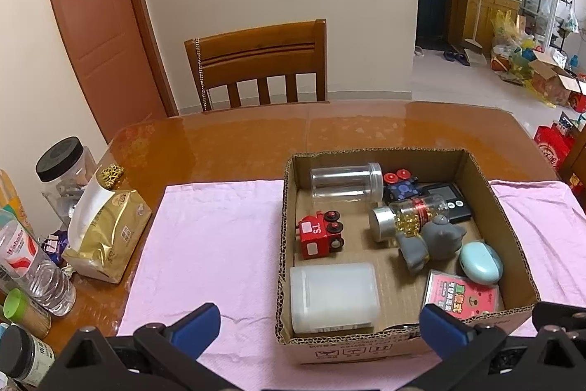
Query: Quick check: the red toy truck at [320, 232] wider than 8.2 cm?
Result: No.
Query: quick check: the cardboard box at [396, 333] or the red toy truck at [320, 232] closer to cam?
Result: The cardboard box.
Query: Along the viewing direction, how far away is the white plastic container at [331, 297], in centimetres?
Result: Approx. 28.1 cm.
